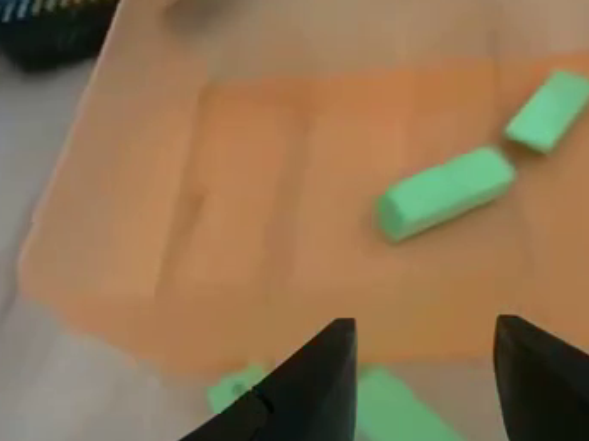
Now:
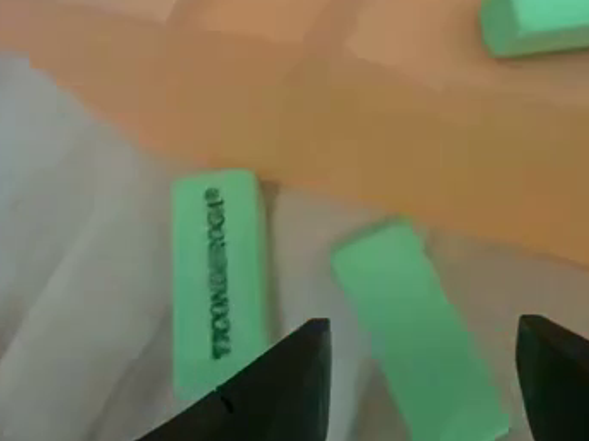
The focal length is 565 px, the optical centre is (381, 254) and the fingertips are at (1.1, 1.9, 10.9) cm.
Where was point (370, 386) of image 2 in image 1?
out of view
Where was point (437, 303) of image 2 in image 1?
[416, 407]
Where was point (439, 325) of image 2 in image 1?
[422, 421]
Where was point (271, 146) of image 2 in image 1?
[259, 345]
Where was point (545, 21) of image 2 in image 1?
[419, 211]
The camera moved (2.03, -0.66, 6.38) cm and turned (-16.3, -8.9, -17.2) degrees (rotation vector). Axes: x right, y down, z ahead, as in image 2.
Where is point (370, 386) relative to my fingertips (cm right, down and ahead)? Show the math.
Same point in image 1: out of view, so can't triangulate
Depth by eye ≈ 13.3 cm
Right of the camera = (x − centre x) × depth / focal length = (370 − 381) × 13.3 / 565 = -0.3 cm
Down from the camera = (y − centre y) × depth / focal length = (386 − 254) × 13.3 / 565 = 3.1 cm
Offset = (right, down, depth) − fingertips = (-0.3, 3.1, 13.3) − (1.1, 1.9, 10.9) = (-1.4, 1.2, 2.4) cm
If I closed now, would that point be between the fingertips? no
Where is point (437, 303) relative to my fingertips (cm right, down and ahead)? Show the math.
Same point in image 1: (416, 407)
Lens distortion: small
Corrected for the turn = (416, 407) rotated by (16.3, 8.9, 17.2) degrees = (479, 262)
Shift in x = 479 − 437 = 42 px
Pixels from centre = 479 − 381 = 98 px
Depth = (focal length × move right − pixels from centre × move ahead) / shift = (565 × 2.03 − 98 × 6.38) / 42 = (1146.95 − 625.24) / 42 = 521.71 / 42 = 12.4 cm
Right of the camera = (x − centre x) × depth / focal length = (437 − 381) × 12.4 / 565 = 1.2 cm
Down from the camera = (y − centre y) × depth / focal length = (303 − 254) × 12.4 / 565 = 1.1 cm
Offset = (right, down, depth) − fingertips = (1.2, 1.1, 12.4) − (1.1, 1.9, 10.9) = (0.1, -0.8, 1.5) cm
If I closed now, would that point be between the fingertips? no
